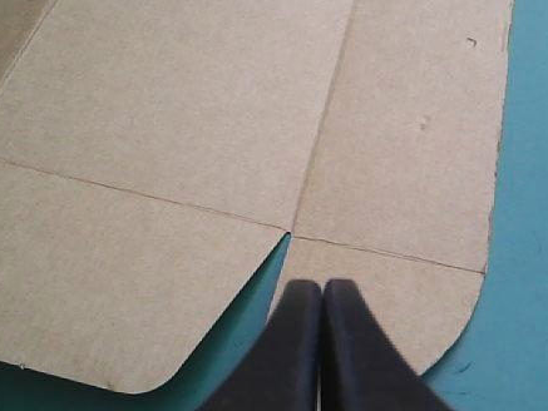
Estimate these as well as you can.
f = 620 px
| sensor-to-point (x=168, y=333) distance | 28.7 cm |
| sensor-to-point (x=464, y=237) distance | 30.5 cm |
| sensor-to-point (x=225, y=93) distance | 36.3 cm |
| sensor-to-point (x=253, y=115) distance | 35.4 cm |
